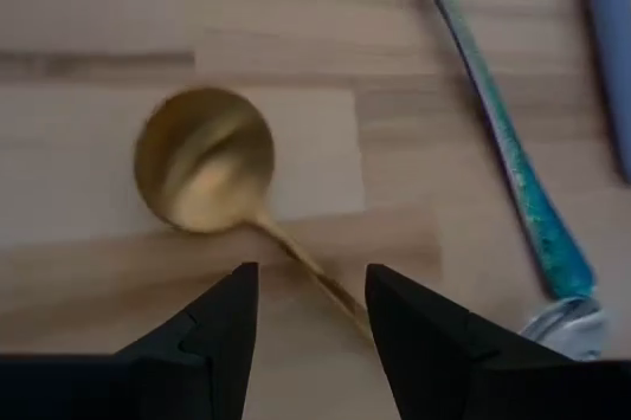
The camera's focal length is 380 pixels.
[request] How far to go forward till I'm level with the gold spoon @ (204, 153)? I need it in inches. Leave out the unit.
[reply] 0.4
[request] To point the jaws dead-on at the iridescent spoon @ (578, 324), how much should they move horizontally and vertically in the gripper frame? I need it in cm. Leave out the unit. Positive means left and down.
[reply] [-10.1, +3.1]
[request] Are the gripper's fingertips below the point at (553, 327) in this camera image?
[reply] no
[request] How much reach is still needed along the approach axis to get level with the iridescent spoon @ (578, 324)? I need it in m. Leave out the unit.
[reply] 0.023
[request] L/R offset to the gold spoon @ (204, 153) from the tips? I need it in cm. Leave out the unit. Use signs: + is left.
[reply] +3.2
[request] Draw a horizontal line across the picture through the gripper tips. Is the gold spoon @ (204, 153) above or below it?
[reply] above
